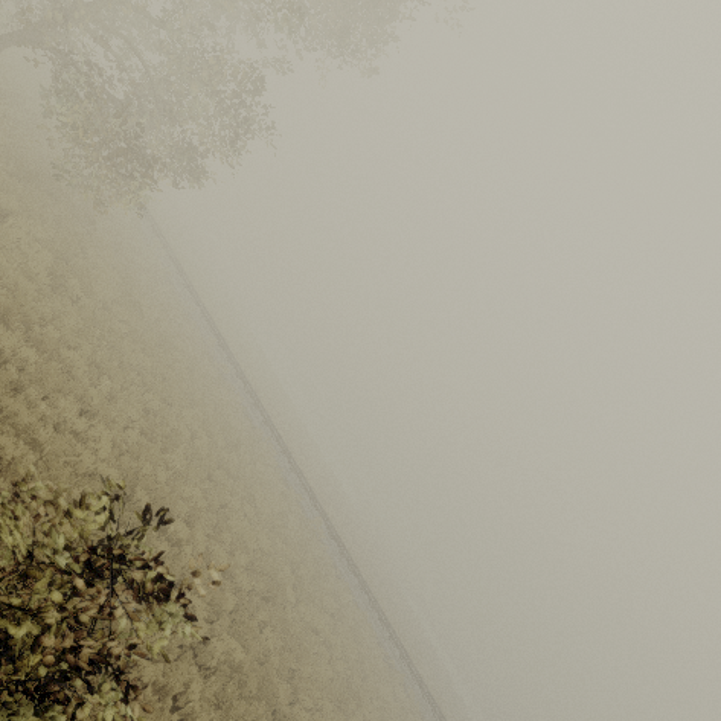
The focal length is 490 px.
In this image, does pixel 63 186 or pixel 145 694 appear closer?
pixel 145 694

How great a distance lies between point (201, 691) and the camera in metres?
8.39

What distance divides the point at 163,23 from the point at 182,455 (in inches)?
544

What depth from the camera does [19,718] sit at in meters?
3.26

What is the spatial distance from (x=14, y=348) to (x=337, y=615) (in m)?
17.0

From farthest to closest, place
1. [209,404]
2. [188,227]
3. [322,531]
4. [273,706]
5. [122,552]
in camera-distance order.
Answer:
[188,227], [322,531], [209,404], [273,706], [122,552]

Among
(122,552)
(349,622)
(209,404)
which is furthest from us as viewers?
(349,622)

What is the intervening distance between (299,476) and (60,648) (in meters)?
25.6

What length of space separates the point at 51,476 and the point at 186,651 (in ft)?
14.7

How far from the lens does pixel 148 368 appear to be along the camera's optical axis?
15.1 m

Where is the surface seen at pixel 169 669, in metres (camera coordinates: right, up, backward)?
(-3.29, -5.28, -8.00)

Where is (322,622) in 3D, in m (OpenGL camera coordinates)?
(-1.40, -9.01, -16.56)

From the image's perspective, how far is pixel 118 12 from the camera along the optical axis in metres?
20.9

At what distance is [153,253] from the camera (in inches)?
1034

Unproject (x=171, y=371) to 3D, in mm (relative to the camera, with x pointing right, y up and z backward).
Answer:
(-6922, -391, -17107)

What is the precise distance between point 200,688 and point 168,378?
10717 mm

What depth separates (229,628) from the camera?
10854 millimetres

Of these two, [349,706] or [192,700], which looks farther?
[349,706]

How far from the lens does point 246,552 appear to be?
48.1 feet

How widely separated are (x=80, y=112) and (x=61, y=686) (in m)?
17.1
